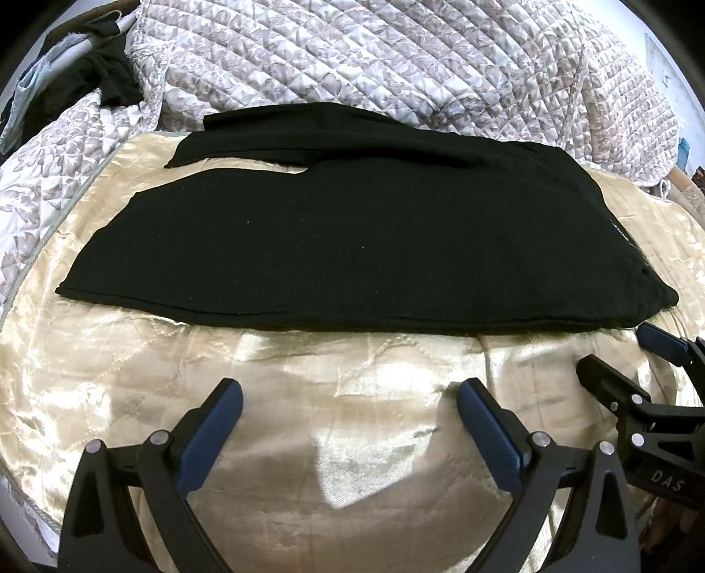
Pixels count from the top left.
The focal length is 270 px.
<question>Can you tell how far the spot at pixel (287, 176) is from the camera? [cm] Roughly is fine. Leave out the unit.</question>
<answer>23</answer>
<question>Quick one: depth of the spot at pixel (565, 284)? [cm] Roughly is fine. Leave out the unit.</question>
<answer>13</answer>
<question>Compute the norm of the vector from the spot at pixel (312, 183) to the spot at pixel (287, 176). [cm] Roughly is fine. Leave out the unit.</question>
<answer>3</answer>
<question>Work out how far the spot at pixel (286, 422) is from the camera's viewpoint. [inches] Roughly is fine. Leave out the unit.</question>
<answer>4</answer>
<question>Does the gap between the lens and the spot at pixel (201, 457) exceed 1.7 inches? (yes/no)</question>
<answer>yes</answer>
